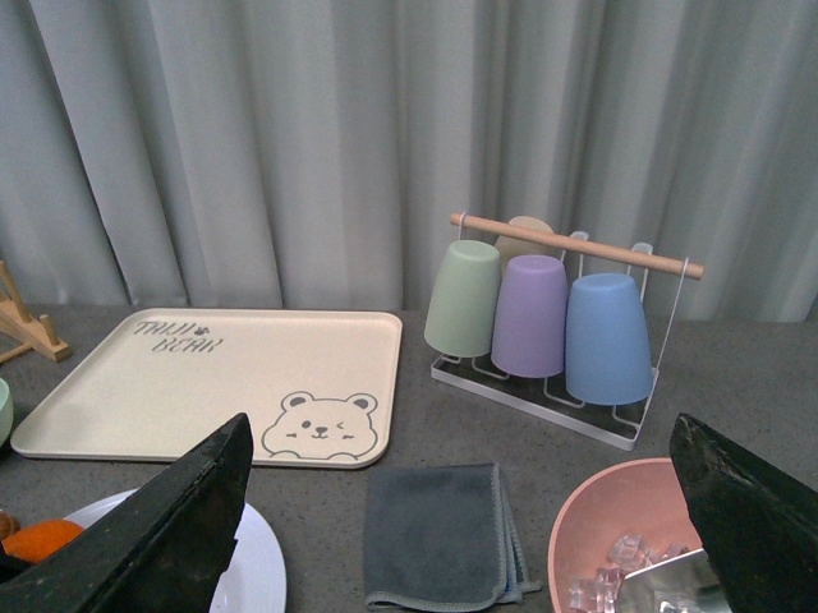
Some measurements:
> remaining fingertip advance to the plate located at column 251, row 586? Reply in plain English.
Depth-wise, along the approach, the plate located at column 251, row 586 lies in front of the fingers by 0.14 meters.
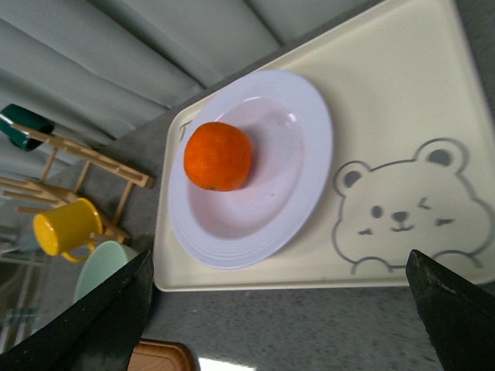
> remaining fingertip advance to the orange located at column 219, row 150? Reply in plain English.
Depth-wise, along the approach, the orange located at column 219, row 150 lies in front of the fingers by 0.21 meters.
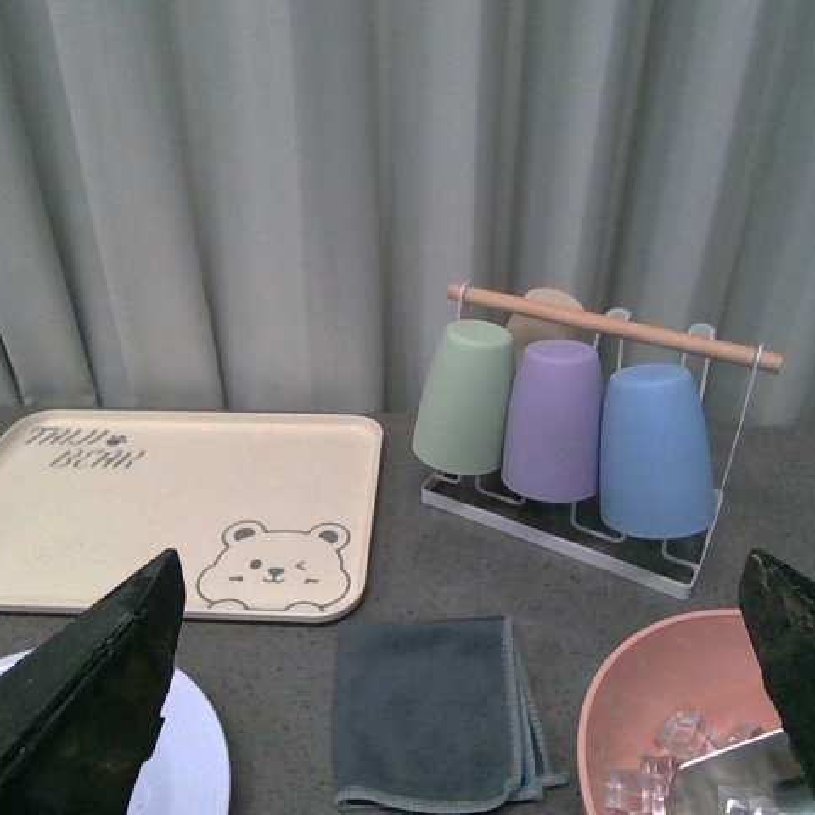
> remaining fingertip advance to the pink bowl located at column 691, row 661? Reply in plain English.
Depth-wise, along the approach, the pink bowl located at column 691, row 661 lies in front of the fingers by 0.17 meters.
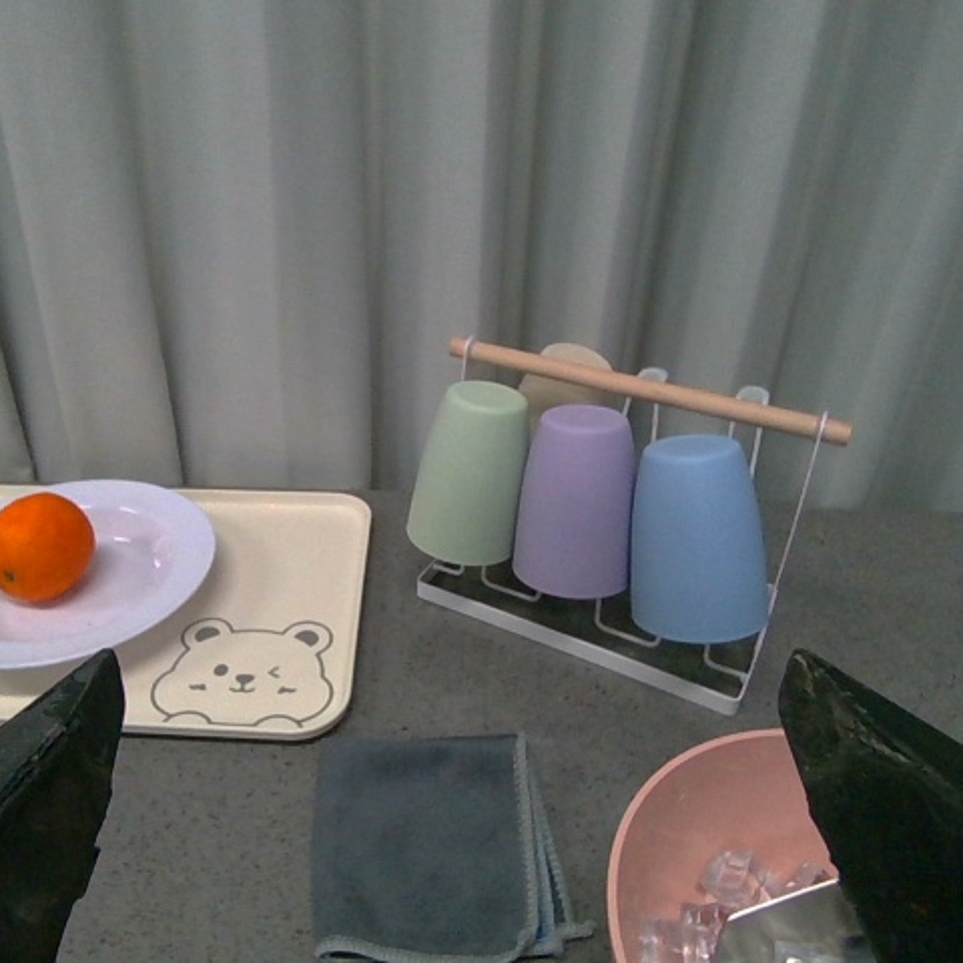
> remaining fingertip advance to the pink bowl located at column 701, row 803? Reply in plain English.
Depth-wise, along the approach, the pink bowl located at column 701, row 803 lies in front of the fingers by 0.16 meters.
